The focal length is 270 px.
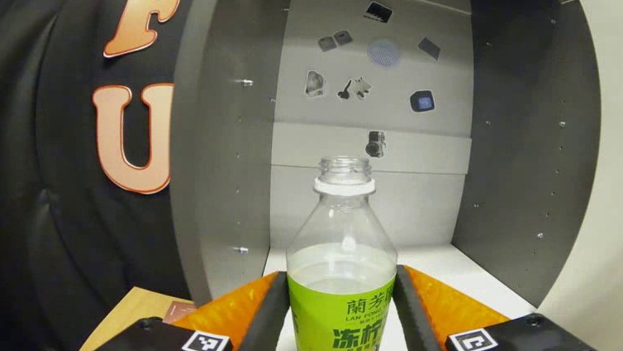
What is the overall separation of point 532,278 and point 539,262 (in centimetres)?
2.8

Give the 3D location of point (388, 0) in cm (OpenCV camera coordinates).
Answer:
(13.5, -36.4, 36.9)

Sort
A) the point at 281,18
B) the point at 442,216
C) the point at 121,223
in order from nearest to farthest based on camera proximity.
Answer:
1. the point at 281,18
2. the point at 442,216
3. the point at 121,223

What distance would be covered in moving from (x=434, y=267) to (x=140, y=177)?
0.707 m

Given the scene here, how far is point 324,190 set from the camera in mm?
131

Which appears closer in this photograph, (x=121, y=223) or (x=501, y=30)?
(x=501, y=30)

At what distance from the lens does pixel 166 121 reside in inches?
21.90

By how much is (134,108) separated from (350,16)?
1.873 ft

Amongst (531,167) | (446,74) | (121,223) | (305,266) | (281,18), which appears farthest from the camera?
(121,223)

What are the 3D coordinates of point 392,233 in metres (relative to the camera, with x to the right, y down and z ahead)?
(0.143, 0.121, 0.447)

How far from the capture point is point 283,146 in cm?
41.1

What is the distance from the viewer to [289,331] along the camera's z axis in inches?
9.34

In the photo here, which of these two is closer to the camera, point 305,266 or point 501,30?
point 305,266

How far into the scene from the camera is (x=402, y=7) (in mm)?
371

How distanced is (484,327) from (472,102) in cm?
46.1

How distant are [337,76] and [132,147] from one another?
557 mm

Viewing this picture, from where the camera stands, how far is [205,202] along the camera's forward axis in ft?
0.490

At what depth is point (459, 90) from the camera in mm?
399

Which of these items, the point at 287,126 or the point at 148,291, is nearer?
the point at 287,126

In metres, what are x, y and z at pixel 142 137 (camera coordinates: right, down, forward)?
(-0.436, -0.099, 0.569)

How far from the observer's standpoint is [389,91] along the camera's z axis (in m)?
0.404

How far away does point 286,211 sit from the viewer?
17.03 inches

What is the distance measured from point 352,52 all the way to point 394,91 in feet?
0.342
